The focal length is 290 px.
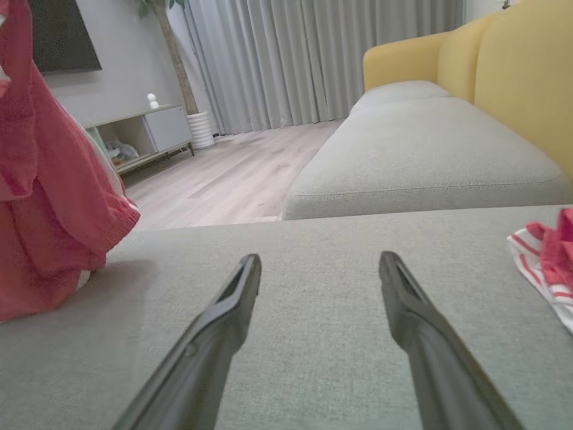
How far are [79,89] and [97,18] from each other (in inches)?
26.44

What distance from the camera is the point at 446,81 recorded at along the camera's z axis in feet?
6.050

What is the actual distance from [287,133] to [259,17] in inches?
51.70

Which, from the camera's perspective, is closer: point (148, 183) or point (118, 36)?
point (148, 183)

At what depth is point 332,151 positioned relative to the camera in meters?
0.778

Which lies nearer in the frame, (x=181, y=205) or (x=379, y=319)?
(x=379, y=319)

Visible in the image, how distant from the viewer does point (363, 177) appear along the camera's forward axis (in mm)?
593

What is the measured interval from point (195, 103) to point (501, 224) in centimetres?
356.9

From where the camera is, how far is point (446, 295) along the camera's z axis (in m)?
0.208

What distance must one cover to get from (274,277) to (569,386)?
22.2cm

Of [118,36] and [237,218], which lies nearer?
[237,218]

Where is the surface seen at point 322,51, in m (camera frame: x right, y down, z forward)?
(0.398, -1.805, 3.352)

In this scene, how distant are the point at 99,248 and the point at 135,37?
331.6 cm

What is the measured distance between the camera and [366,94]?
84.76 inches

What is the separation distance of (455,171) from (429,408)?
0.559 m

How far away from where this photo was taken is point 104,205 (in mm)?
323

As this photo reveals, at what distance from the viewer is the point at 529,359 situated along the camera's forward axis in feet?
0.492

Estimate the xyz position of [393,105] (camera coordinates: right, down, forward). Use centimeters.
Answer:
(47.3, -48.4, 129.4)

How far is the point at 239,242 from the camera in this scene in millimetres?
379

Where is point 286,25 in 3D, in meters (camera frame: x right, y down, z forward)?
(0.011, -2.060, 3.363)

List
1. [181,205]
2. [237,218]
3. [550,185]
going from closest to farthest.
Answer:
[550,185] < [237,218] < [181,205]

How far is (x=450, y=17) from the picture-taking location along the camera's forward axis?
285.3 centimetres

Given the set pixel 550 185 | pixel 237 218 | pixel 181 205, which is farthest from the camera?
pixel 181 205
